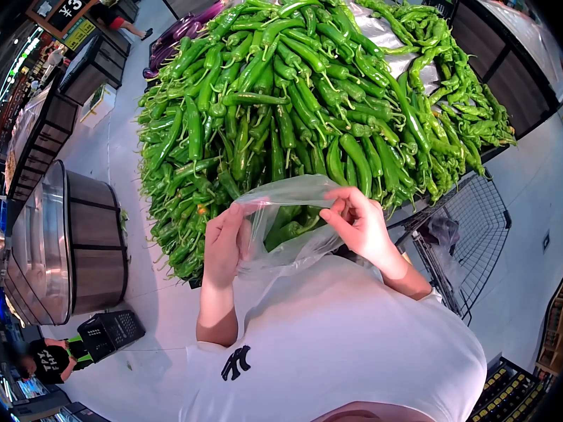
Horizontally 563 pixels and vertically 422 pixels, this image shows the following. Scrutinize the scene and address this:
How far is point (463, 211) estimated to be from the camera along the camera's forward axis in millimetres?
974

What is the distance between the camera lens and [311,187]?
35.1cm

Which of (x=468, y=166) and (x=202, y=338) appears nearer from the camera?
(x=202, y=338)

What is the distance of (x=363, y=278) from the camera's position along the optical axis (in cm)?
35.5

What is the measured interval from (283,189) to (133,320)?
7.088ft

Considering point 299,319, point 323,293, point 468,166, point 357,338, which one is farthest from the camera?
point 468,166

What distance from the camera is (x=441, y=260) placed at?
831 millimetres

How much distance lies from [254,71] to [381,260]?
0.470 metres

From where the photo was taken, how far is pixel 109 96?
213.4 centimetres

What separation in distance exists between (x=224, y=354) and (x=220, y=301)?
0.099m

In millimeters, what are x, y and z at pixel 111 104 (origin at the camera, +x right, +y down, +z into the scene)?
(-2485, -1580, 2161)

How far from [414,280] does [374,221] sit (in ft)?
0.643

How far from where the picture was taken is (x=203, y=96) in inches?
18.34

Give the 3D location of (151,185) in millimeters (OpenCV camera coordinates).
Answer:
(-389, -77, 561)

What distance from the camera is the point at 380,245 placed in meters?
0.292

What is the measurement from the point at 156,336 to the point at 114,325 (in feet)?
1.388

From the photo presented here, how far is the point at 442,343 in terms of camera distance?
17.2 centimetres

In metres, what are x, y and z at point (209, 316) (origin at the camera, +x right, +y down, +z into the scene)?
(-0.121, 0.181, 0.326)

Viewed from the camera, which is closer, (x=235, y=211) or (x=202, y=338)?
(x=235, y=211)

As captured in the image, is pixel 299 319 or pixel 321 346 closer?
pixel 321 346

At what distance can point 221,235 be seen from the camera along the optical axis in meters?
0.271

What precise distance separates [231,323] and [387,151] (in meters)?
0.532

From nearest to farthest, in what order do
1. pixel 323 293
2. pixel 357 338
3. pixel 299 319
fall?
1. pixel 357 338
2. pixel 299 319
3. pixel 323 293
